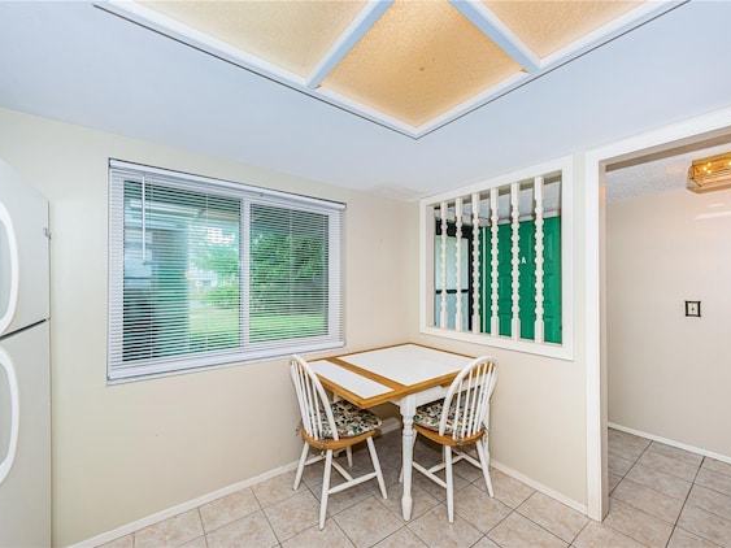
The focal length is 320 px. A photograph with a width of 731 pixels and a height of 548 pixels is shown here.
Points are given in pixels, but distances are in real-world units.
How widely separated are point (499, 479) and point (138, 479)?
2.22 m

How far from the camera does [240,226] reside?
220 cm

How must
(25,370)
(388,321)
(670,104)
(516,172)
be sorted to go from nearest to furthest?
(25,370) → (670,104) → (516,172) → (388,321)

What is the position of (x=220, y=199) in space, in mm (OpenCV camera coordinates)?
(-965, -498, 2131)

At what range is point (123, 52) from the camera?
113cm

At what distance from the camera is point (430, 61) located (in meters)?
1.20

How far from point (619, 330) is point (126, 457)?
3.86 m

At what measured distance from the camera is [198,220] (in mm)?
2042

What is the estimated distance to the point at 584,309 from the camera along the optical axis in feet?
6.01

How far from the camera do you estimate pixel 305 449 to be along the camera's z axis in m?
2.04

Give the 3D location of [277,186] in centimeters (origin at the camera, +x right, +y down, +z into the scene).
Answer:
(-63, -63, 230)

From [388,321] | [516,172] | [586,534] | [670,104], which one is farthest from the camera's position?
[388,321]

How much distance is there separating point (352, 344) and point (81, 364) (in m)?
1.70

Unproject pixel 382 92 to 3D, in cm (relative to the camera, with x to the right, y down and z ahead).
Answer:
(8, -80, 139)

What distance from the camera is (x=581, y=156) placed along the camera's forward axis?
1.86 m

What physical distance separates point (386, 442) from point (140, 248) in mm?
2313

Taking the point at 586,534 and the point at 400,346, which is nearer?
the point at 586,534

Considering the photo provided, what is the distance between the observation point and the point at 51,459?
156 centimetres

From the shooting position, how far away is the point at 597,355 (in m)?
1.78

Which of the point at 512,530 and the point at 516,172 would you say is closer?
the point at 512,530

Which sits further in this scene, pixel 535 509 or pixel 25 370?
pixel 535 509

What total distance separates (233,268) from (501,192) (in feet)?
6.97

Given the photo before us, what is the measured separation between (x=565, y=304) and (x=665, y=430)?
183 centimetres
